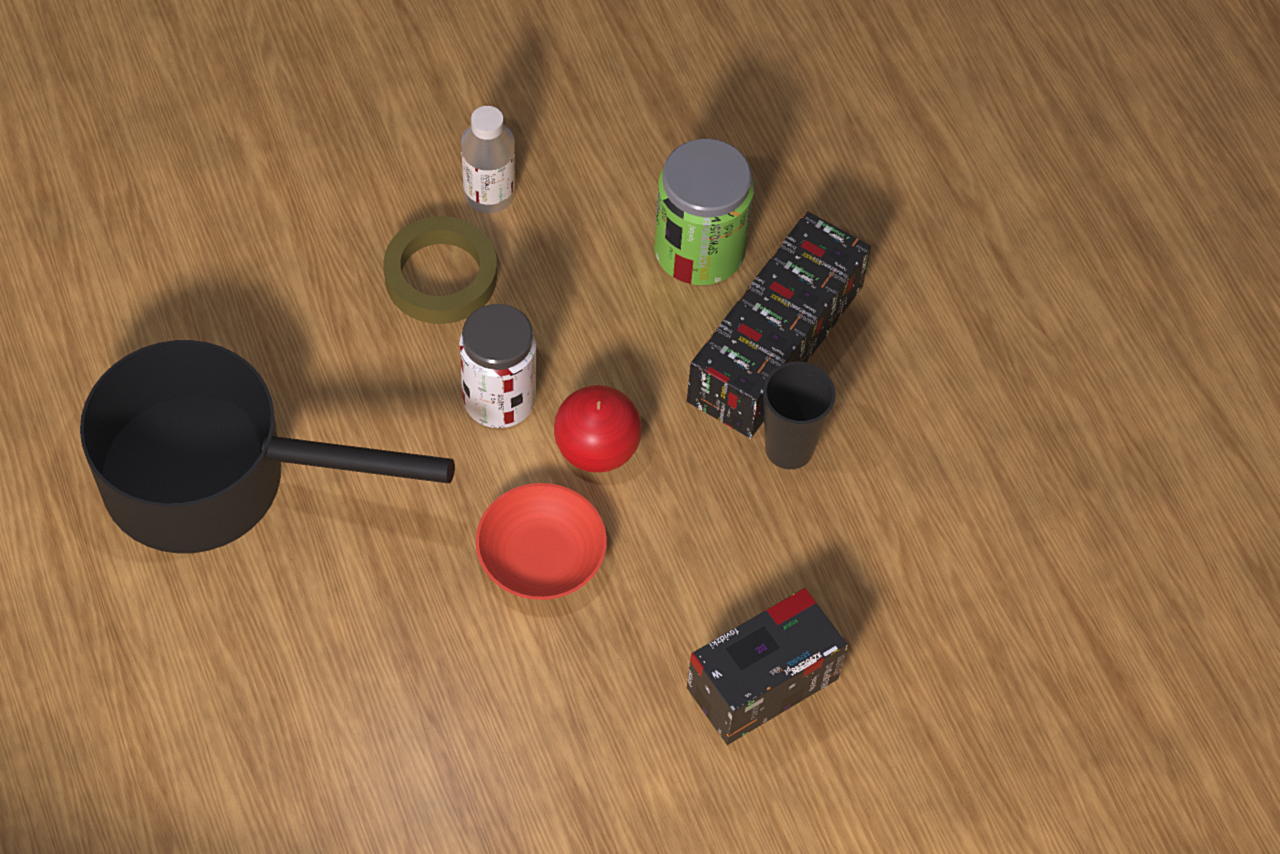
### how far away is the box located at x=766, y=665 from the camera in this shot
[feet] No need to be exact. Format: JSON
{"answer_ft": 7}

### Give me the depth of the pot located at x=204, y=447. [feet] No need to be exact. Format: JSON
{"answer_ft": 7}

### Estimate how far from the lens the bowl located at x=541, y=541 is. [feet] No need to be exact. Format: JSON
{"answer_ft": 7}

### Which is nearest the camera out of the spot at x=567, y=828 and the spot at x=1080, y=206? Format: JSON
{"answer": "spot at x=567, y=828"}

